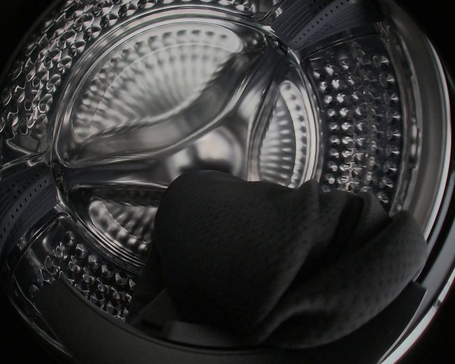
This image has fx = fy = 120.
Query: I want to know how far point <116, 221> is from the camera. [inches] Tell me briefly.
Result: Depth: 5 in.
